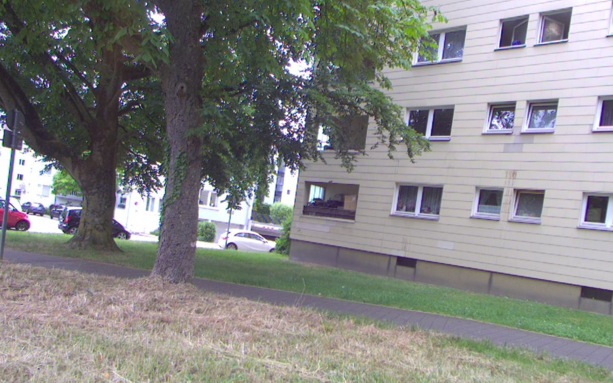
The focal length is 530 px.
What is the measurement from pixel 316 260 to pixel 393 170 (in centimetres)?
479

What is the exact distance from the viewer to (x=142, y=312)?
6313mm

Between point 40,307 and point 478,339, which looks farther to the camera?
point 478,339

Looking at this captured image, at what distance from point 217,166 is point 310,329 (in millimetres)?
12512

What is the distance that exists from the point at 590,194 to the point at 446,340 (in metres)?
10.4

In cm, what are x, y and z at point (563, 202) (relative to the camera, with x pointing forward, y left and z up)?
(1561, -747, -31)

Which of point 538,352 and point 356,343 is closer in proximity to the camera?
point 356,343

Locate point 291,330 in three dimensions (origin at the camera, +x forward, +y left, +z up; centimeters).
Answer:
(607, 17, -156)

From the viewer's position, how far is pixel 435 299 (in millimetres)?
13312

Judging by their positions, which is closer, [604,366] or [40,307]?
[40,307]

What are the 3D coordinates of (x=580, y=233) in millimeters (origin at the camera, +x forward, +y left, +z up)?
(15222, -7800, -1179)

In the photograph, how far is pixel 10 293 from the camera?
6775 millimetres

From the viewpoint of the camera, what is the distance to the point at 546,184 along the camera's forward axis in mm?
16027

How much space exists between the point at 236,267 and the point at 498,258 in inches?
321

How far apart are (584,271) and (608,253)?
738 millimetres

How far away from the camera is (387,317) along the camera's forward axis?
920cm

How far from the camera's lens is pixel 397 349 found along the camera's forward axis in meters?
5.88

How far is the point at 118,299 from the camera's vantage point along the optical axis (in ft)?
22.4

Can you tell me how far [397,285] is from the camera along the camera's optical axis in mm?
16195

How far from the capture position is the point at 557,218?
51.3 ft

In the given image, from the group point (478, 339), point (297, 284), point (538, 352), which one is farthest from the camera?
point (297, 284)

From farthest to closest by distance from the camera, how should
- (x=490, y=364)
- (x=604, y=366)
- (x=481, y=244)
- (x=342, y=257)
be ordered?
(x=342, y=257) > (x=481, y=244) > (x=604, y=366) > (x=490, y=364)

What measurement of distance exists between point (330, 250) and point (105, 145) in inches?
371
